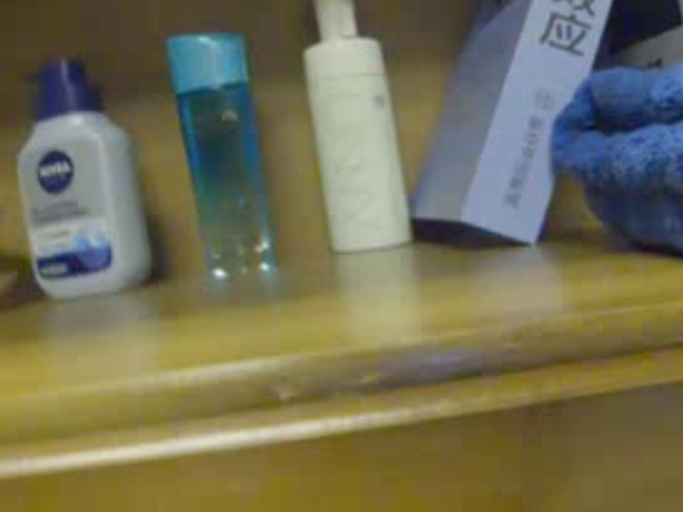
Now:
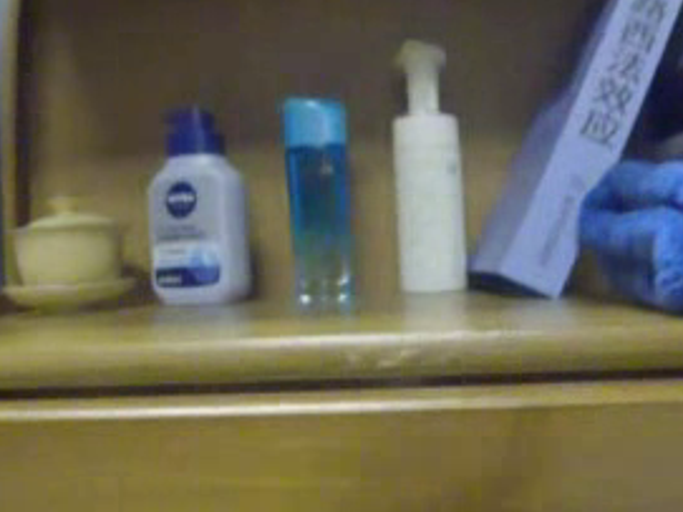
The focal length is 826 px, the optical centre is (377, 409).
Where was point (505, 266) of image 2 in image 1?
[464, 209]
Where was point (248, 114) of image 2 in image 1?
[127, 62]
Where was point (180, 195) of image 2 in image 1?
[54, 166]
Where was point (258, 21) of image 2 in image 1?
out of view
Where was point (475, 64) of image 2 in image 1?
out of view
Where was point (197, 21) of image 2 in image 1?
out of view
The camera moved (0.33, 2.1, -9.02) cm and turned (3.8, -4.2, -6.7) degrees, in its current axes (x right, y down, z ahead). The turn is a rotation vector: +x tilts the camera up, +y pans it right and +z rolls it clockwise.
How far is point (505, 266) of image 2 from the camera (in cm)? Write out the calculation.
Same point in image 1: (464, 209)
Lens distortion: too large to triangulate
Estimated depth ≈ 41.8 cm
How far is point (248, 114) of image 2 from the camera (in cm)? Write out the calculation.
Same point in image 1: (127, 62)
Lens distortion: too large to triangulate
Estimated depth ≈ 58.1 cm
